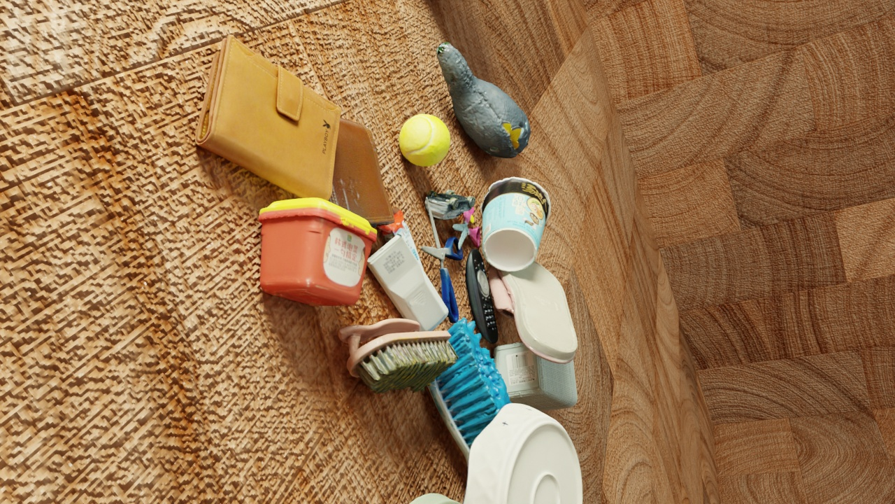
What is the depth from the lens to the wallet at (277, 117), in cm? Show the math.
Opposite edges: (207, 85), (336, 152)
True size parallel to the image plane ≈ 12.8 cm
Apparent size = √((336 − 207)² + (152 − 85)²) = 145 px
Focal length ≈ 640 px
Distance = focal length × true size / apparent size = 640 × 12.8 / 145 = 56.5 cm
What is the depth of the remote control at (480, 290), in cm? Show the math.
Opposite edges: (471, 250), (490, 343)
True size parallel to the image plane ≈ 13.5 cm
Apparent size = √((490 − 471)² + (343 − 250)²) = 95 px
Distance = focal length × true size / apparent size = 640 × 13.5 / 95 = 90.9 cm
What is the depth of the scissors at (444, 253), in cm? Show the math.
Opposite edges: (428, 199), (453, 322)
True size parallel to the image plane ≈ 16.2 cm
Apparent size = √((453 − 428)² + (322 − 199)²) = 126 px
Distance = focal length × true size / apparent size = 640 × 16.2 / 126 = 82.3 cm
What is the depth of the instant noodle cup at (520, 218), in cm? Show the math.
Opposite edges: (515, 176), (515, 272)
True size parallel to the image plane ≈ 14.2 cm
Apparent size = 272 − 176 = 96 px
Distance = focal length × true size / apparent size = 640 × 14.2 / 96 = 94.7 cm
